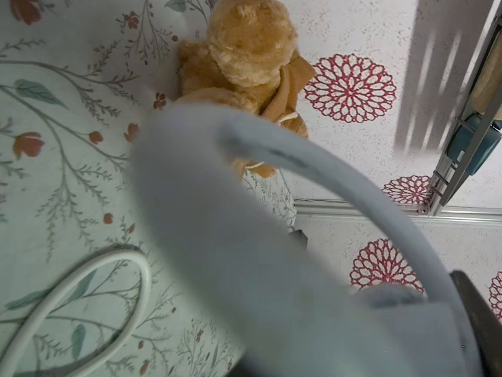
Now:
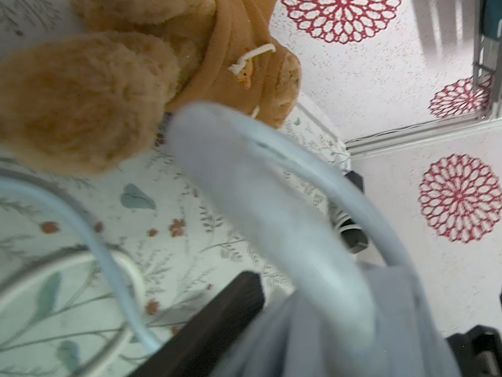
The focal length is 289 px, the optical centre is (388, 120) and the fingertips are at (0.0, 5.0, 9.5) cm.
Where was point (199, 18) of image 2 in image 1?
[268, 88]
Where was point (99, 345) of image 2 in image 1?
[96, 340]
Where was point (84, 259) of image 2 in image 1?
[120, 257]
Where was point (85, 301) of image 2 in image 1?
[102, 292]
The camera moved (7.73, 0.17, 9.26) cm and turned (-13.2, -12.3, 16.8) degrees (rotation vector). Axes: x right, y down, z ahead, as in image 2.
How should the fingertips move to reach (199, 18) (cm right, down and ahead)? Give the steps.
In image 1: (268, 88)
Lens distortion: small
With the camera's turn undone = (268, 88) rotated by (13.2, 12.3, -16.8) degrees = (319, 50)
Parallax in x = 319 − 199 = 120 px
Pixels from centre = 319 − 388 = -69 px
Depth = (focal length × move right − pixels from centre × move ahead) / parallax = (289 × 7.73 − (-69) × 9.26) / 120 = (2233.97 − (-638.94)) / 120 = 2872.91 / 120 = 23.9 cm
Right of the camera ≈ -15.6 cm
Down from the camera ≈ -7.9 cm
Offset = (right, down, depth) − fingertips = (-15.6, -7.9, 23.9) − (0.0, 5.0, 9.5) = (-15.6, -12.9, 14.4) cm
Between the fingers? no
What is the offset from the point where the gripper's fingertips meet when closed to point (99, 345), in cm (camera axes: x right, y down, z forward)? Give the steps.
In image 1: (96, 340)
Lens distortion: small
With the camera's turn undone = (96, 340) rotated by (13.2, 12.3, -16.8) degrees = (273, 275)
Parallax in x = 273 − 99 = 174 px
Pixels from centre = 273 − 388 = -115 px
Depth = (focal length × move right − pixels from centre × move ahead) / parallax = (289 × 7.73 − (-115) × 9.26) / 174 = (2233.97 − (-1064.9)) / 174 = 3298.87 / 174 = 19.0 cm
Right of the camera ≈ -19.1 cm
Down from the camera ≈ 14.0 cm
Offset = (right, down, depth) − fingertips = (-19.1, 14.0, 19.0) − (0.0, 5.0, 9.5) = (-19.1, 9.0, 9.5) cm
Between the fingers? no
